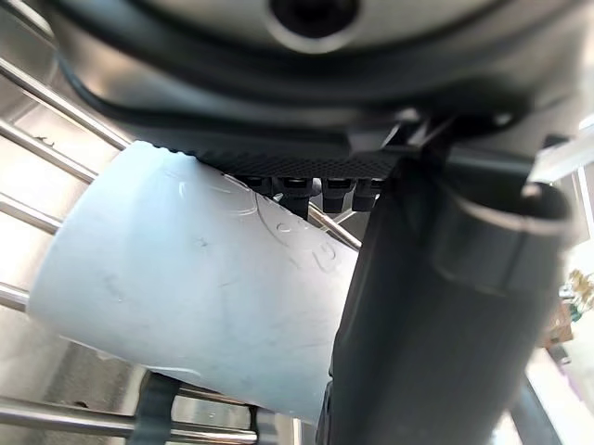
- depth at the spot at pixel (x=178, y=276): 3.4 in.
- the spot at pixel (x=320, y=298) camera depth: 3.8 in.
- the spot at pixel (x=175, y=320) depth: 3.4 in.
